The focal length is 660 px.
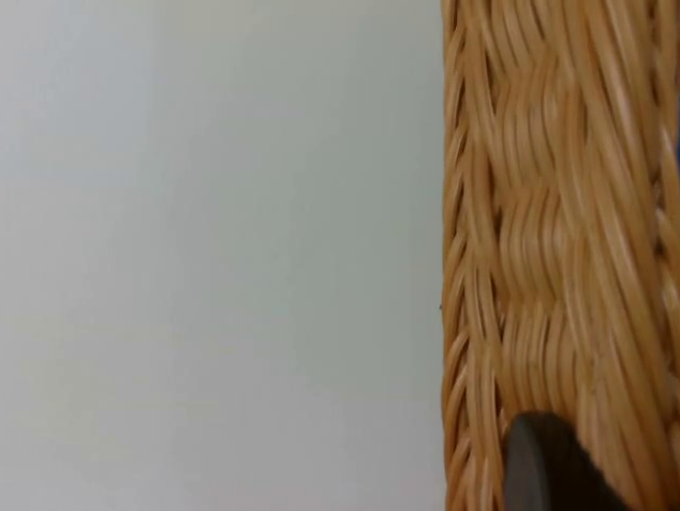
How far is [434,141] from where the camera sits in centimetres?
22.9

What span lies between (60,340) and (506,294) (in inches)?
5.11

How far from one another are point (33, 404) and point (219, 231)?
0.07 metres

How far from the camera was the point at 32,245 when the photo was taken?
189 mm

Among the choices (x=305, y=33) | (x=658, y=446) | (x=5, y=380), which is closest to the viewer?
(x=658, y=446)

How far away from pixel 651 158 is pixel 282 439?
147 millimetres

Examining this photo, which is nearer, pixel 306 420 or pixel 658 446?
pixel 658 446

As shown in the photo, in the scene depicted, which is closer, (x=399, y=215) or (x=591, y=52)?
(x=591, y=52)

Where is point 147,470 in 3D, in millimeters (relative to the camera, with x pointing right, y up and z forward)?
(-57, -63, 194)

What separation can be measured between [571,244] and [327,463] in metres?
0.13

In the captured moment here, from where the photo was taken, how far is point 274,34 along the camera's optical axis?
218 millimetres

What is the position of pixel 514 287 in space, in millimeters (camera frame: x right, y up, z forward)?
(32, -6, 122)

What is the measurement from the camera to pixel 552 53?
0.383 feet

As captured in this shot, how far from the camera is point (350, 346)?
21.7 centimetres

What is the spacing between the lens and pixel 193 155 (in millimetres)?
206

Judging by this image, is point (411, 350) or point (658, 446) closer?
point (658, 446)

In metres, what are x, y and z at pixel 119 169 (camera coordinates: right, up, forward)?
(-0.066, 0.026, 0.198)

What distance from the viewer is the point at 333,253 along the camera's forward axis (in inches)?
8.58

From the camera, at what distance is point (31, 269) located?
188mm

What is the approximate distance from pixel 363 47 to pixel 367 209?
55mm

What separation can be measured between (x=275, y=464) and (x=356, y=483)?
0.03 meters

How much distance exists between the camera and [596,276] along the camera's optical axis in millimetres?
101

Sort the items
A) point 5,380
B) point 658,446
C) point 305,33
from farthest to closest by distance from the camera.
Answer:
point 305,33
point 5,380
point 658,446
